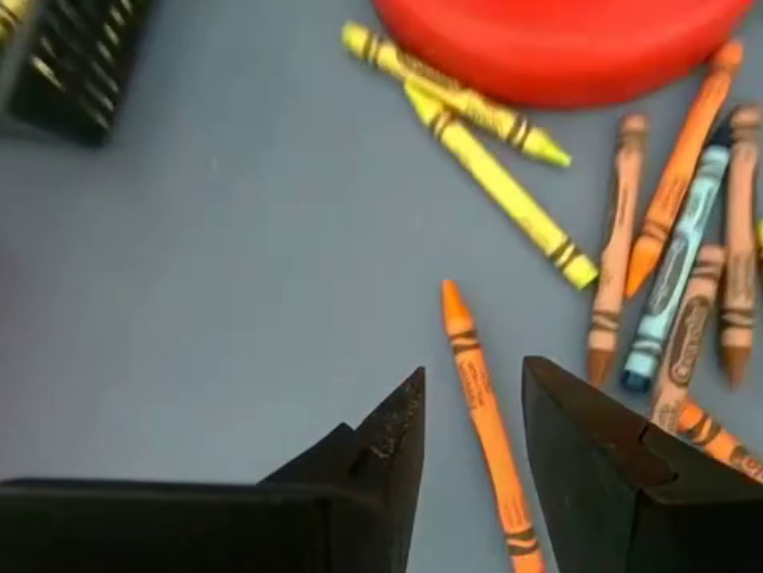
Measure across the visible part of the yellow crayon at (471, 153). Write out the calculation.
Physical size ≈ 9.1 cm
Endpoints: (405, 83), (590, 281)
Size in the image = √((590 − 405)² + (281 − 83)²) = 271 px
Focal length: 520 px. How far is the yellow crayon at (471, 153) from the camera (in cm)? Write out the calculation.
Depth = focal length × physical size ÷ size in the image = 520 × 9.1 ÷ 271 = 17.5 cm
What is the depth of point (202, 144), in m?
0.19
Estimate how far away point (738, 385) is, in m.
0.15
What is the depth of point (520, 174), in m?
0.17
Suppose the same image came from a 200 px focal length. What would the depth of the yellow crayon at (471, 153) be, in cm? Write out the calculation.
Depth = focal length × physical size ÷ size in the image = 200 × 9.1 ÷ 271 = 6.7 cm
